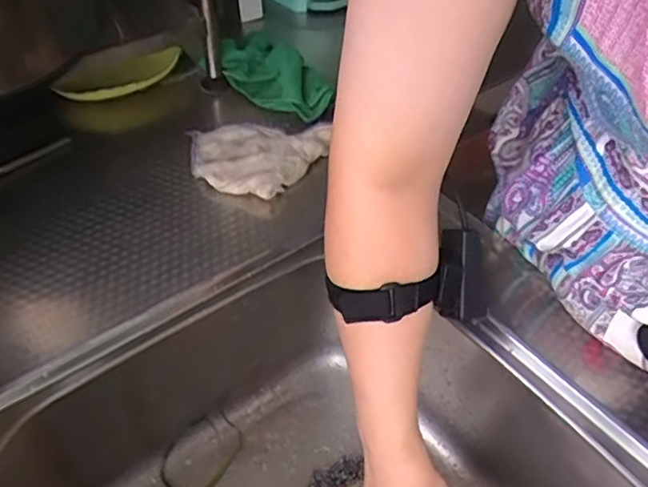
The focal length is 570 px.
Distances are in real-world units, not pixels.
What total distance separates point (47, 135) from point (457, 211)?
533mm

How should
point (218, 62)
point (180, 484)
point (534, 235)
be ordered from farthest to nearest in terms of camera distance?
point (218, 62) → point (180, 484) → point (534, 235)

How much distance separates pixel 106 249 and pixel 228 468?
0.844 feet

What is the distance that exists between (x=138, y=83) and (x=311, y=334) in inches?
14.94

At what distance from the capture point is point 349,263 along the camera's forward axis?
15.39 inches

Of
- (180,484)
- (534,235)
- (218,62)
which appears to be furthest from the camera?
(218,62)

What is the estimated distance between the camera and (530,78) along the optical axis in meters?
0.501

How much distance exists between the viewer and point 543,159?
44.6 centimetres

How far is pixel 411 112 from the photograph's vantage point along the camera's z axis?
13.17 inches

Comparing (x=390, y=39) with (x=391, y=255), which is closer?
(x=390, y=39)

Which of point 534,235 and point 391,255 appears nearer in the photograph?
point 391,255

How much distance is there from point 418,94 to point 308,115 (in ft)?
1.295

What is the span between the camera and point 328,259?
40.3cm

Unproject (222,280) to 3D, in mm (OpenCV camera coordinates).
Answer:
(-94, 34, 526)

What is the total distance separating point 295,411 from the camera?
632 millimetres

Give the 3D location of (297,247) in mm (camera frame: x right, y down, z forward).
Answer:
(-26, 4, 565)

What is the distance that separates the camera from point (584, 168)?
40.3 centimetres

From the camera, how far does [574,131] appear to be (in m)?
0.409

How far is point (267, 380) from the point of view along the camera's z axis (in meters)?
0.635

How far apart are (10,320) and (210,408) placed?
218mm

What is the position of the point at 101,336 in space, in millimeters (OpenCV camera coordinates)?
(-185, 77, 474)

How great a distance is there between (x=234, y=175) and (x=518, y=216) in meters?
0.293

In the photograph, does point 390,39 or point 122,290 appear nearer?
point 390,39
